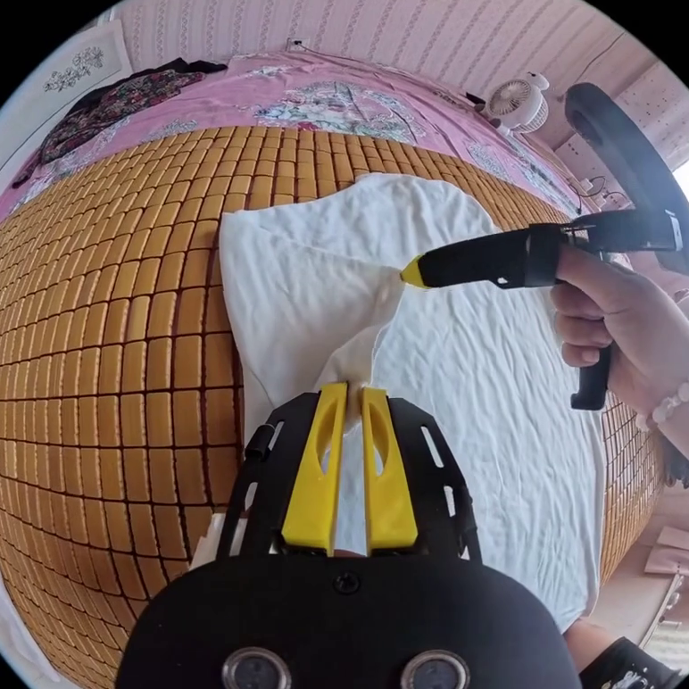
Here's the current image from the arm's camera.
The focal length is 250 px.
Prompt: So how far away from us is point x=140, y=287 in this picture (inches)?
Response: roughly 7.2 in

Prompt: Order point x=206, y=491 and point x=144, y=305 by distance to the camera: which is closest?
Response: point x=206, y=491

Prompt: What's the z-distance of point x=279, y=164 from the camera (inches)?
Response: roughly 11.1 in

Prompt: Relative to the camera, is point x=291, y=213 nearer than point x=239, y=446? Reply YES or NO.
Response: NO

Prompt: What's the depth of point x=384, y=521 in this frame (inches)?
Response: roughly 2.2 in

